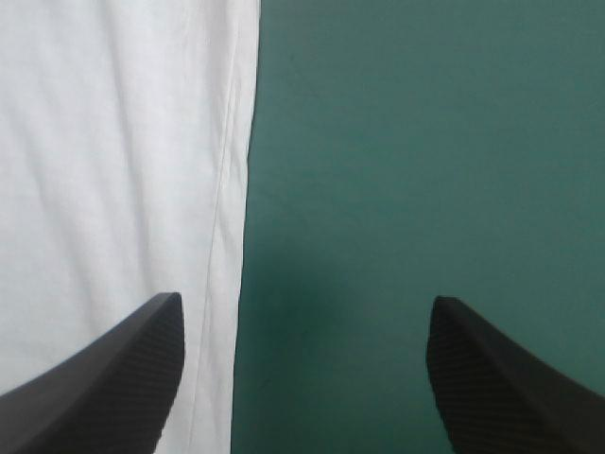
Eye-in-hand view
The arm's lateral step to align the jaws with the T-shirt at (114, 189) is 11 cm to the left.
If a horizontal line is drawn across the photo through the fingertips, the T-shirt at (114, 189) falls above it.
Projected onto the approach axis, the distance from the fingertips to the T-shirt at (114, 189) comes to 14 cm.
